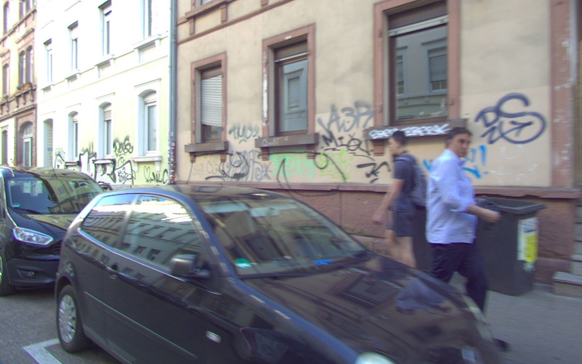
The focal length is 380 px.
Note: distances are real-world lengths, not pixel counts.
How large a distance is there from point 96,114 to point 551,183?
42.3 feet

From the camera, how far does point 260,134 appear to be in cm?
781

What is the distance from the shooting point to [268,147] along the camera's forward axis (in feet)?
25.0

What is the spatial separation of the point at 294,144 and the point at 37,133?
14875 millimetres

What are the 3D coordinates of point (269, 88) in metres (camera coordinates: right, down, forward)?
(-0.45, -1.83, 7.67)

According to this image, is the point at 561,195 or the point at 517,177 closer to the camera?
the point at 561,195

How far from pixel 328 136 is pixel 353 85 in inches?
37.4

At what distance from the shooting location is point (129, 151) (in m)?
11.3

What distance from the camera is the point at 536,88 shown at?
4.68 m

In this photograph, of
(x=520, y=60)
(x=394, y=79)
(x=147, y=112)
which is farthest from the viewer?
(x=147, y=112)

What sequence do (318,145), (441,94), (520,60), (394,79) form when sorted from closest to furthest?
(520,60) → (394,79) → (318,145) → (441,94)

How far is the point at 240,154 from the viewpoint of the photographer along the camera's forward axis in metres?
8.18

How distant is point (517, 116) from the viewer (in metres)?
4.82

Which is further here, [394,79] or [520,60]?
[394,79]

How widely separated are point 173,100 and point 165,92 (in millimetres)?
577

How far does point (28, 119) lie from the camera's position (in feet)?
58.0

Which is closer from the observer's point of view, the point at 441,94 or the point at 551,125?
the point at 551,125

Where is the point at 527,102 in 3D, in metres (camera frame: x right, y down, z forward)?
(2.93, -0.97, 4.75)

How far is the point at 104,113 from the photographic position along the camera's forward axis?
12.9 meters

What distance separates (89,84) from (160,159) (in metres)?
5.36

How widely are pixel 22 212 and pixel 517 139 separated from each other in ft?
21.5

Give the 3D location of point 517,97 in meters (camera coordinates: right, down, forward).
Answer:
(2.88, -1.04, 4.84)

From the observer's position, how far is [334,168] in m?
6.64
